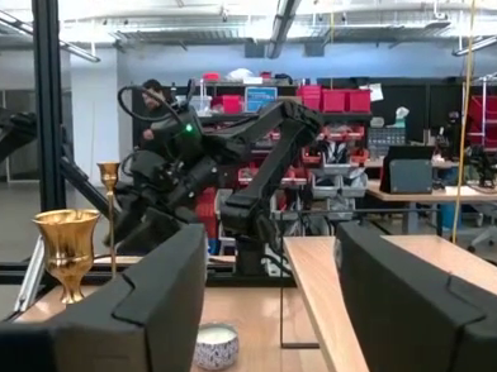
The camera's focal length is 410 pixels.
To move the gold cup at pixel column 66, row 225 away from the middle of the image, do I slide it left or right?
Answer: left
Imagine arms parked at each side of the frame. Which arm, right or left, would need to stretch less to reach the gold cup at pixel column 66, row 225?
Answer: left
